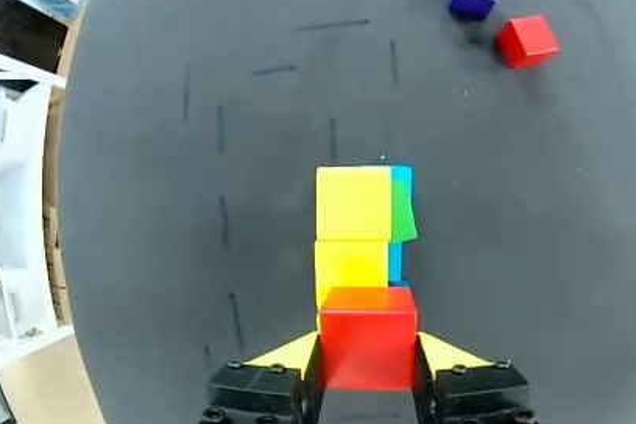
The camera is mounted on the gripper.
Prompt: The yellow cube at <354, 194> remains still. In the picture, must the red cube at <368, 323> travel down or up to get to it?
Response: up

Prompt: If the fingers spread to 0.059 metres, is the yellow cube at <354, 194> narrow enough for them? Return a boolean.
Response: true

